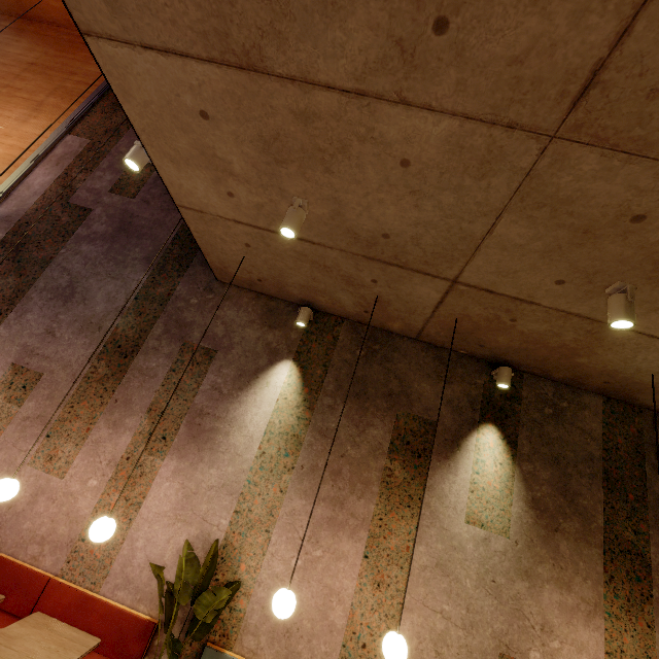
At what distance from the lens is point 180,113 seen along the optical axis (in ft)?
8.07

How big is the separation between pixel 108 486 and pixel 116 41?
419cm

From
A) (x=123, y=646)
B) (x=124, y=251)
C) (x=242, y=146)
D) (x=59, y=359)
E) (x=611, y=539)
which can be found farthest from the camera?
(x=124, y=251)

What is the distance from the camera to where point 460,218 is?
8.21ft

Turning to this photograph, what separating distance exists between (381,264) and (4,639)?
169 inches

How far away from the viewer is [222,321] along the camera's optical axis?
4.64m

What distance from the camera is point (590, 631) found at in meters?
3.33

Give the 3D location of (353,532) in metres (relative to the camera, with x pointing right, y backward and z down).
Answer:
(0.27, -3.64, 2.25)

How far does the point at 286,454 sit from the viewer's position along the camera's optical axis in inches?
156

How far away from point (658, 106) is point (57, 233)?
6.92 meters

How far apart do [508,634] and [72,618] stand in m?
4.33

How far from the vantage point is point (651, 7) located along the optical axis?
1305 mm

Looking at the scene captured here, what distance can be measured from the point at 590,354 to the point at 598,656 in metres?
2.98

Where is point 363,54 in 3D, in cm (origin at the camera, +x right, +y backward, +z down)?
(18, -175, -146)

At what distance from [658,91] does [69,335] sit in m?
6.02

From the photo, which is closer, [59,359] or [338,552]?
[338,552]

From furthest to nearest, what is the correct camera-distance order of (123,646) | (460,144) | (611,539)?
(611,539), (123,646), (460,144)

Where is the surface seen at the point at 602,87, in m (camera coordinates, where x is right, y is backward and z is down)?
(1.30, -1.56, -1.15)

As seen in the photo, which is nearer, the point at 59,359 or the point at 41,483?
the point at 41,483

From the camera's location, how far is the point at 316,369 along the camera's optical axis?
14.4 ft

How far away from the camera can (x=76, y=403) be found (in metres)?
4.16

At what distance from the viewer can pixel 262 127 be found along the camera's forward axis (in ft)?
7.68
